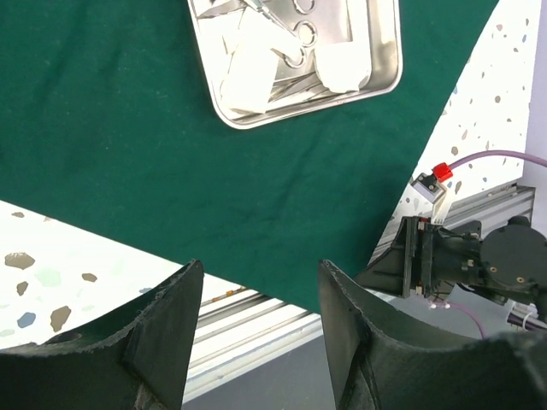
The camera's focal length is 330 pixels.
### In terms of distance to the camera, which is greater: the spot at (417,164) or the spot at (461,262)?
the spot at (417,164)

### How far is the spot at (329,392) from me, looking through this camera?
20.3 inches

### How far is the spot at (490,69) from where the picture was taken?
21.7 inches

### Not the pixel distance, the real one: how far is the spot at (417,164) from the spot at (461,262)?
7.6 inches

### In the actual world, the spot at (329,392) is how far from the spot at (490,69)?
23.2 inches

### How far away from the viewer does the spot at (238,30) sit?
12.9 inches

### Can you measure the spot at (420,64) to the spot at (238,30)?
11.0 inches

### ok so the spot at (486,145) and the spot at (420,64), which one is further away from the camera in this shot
the spot at (486,145)

